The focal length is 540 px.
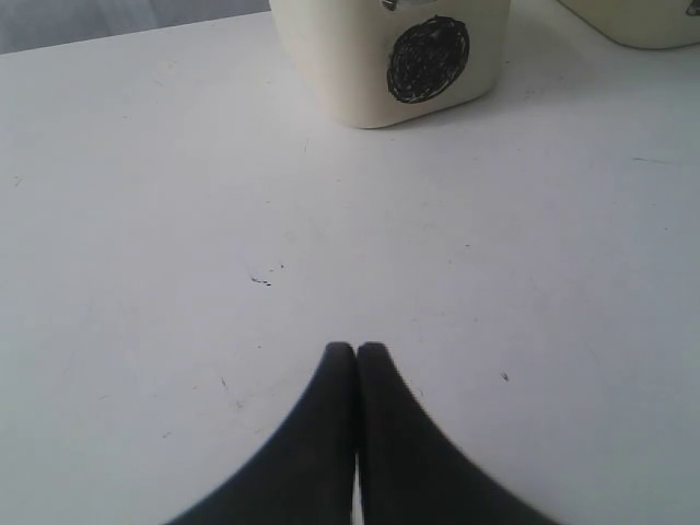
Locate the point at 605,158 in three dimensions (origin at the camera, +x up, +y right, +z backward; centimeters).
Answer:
(5.4, 17.4, -36.8)

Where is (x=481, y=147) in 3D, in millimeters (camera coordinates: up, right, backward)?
(67, 98, -394)

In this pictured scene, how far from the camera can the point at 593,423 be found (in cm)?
22.8

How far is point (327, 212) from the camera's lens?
0.35 m

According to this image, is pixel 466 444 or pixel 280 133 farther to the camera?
pixel 280 133

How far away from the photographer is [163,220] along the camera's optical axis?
367 mm

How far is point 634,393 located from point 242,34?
0.52 metres

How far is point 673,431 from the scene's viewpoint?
8.71 inches

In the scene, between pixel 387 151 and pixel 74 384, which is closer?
pixel 74 384

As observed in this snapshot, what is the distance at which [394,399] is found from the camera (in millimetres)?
90

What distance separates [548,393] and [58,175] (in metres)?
0.38

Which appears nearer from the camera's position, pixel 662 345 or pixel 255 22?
pixel 662 345

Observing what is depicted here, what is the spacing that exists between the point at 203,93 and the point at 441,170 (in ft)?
0.82

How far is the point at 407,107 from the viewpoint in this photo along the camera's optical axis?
41.0 cm

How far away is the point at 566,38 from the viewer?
0.51 metres

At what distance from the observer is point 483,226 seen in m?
0.33

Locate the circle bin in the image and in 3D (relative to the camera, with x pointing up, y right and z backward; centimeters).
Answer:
(329, 65), at (12.2, -1.3, -38.1)

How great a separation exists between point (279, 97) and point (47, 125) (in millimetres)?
209
